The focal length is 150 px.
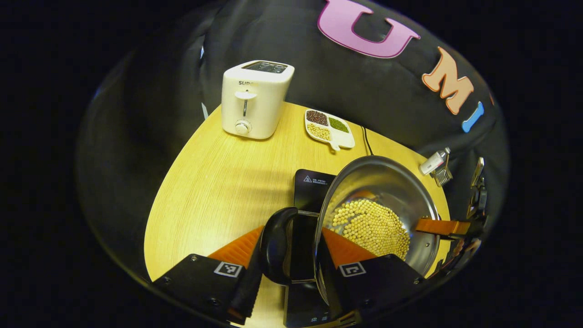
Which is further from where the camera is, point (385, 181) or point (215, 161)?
point (215, 161)

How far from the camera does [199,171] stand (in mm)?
214

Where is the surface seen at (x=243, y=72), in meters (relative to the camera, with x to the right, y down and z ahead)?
(-0.081, -0.181, 0.187)

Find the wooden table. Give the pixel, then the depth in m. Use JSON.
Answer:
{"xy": [218, 182], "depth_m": 0.216}

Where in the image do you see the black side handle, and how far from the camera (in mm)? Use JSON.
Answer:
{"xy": [278, 246], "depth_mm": 99}

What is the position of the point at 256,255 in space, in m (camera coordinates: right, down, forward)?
(-0.026, 0.076, 0.089)

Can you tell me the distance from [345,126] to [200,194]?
448 millimetres

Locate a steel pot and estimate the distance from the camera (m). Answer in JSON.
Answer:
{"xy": [387, 182], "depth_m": 0.204}

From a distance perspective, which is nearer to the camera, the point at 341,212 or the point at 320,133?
the point at 341,212

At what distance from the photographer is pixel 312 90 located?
0.41m

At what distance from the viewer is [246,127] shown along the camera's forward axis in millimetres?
263

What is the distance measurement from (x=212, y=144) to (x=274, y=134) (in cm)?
14.3

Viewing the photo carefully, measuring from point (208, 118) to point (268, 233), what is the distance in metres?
0.34

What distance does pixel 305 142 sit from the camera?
0.35 m

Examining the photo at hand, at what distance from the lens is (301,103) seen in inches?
17.97

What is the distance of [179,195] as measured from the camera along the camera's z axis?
0.17 meters

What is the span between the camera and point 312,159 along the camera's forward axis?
12.45 inches

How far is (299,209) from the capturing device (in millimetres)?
187

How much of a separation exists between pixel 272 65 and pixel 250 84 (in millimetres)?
152

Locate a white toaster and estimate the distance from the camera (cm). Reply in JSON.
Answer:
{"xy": [255, 98], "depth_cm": 21.7}

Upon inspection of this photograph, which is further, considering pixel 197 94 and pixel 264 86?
pixel 197 94

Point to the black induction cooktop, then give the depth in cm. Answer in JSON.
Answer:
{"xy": [312, 182], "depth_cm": 21.8}
